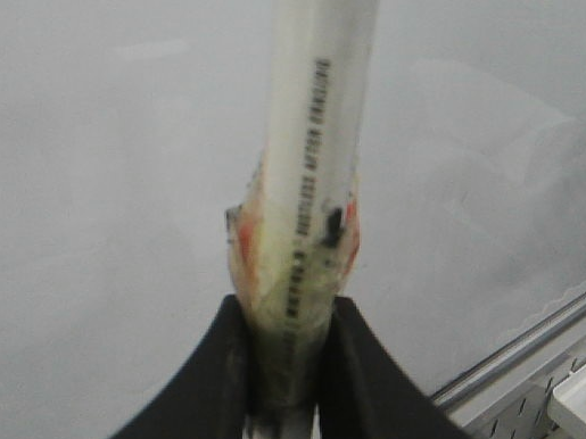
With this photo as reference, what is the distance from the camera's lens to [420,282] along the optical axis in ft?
0.99

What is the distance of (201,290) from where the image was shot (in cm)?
21.2

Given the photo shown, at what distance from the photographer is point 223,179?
0.19 metres

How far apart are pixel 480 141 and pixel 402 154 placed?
5.5 centimetres

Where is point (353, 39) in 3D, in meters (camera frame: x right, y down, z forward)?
(0.008, -0.023, 0.070)

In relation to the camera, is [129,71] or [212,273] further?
[212,273]

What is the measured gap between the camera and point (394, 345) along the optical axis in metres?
0.32

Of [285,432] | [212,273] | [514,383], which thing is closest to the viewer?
[285,432]

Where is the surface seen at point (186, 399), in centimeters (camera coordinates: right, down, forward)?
(-1.4, 2.4, 7.7)

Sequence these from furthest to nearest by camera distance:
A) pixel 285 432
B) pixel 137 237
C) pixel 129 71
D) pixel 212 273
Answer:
1. pixel 212 273
2. pixel 137 237
3. pixel 129 71
4. pixel 285 432

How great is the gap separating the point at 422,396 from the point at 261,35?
0.427ft

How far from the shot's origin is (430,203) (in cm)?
27.5

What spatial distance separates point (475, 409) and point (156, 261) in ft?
1.05

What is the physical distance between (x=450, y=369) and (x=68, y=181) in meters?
0.29

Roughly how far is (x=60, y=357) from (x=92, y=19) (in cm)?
11.0

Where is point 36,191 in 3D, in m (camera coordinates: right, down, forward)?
(-0.072, -0.008, 0.158)

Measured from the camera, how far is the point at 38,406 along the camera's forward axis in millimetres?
193

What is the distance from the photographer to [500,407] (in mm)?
448

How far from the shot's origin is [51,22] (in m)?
0.14

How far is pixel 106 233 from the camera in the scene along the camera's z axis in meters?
0.18

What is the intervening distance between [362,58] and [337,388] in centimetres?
5.1

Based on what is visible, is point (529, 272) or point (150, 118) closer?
point (150, 118)

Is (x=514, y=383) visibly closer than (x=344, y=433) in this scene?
No
